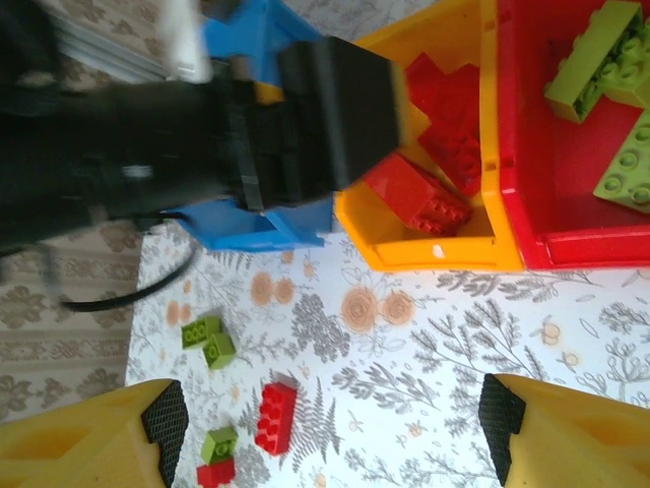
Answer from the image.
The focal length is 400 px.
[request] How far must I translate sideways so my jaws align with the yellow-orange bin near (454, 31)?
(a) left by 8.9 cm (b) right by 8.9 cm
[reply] b
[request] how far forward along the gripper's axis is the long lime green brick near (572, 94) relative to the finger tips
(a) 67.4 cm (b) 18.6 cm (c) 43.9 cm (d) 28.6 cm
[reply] b
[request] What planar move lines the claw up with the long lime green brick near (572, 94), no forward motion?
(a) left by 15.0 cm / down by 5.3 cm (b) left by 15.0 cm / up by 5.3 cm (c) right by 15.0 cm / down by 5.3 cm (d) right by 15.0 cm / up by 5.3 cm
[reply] d
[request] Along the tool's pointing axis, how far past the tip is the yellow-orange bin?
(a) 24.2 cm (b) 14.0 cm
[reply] a
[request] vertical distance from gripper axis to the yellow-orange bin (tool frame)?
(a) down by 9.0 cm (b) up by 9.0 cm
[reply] b
